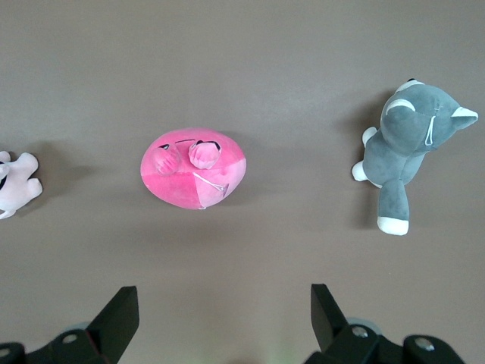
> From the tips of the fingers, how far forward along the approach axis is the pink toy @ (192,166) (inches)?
About 12.3 inches
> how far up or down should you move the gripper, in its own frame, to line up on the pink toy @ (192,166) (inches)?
Up by 2.0 inches
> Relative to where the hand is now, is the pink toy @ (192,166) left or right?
Left
